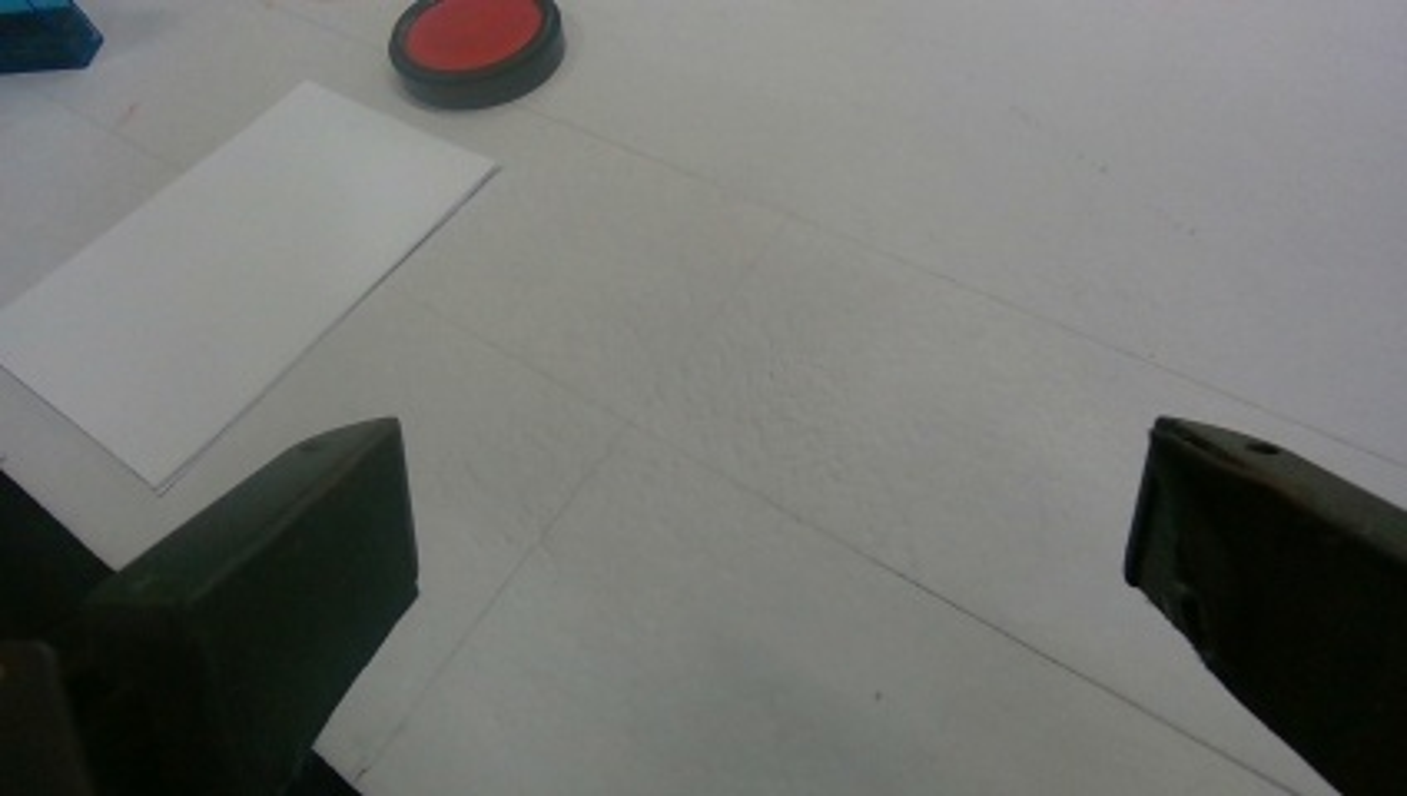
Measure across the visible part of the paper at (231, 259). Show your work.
Physical size ≈ 14.7 cm
Endpoints: (64, 414), (386, 117)
Size in pixels = √((386 - 64)² + (414 - 117)²) = 438 px
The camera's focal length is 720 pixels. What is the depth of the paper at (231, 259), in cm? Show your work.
Depth = focal length × physical size / size in pixels = 720 × 14.7 / 438 = 24.2 cm
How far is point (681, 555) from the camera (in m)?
0.18
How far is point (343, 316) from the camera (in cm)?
23.0
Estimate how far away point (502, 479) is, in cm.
19.8
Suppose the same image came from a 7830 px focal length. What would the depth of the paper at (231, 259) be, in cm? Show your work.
Depth = focal length × physical size / size in pixels = 7830 × 14.7 / 438 = 262.8 cm
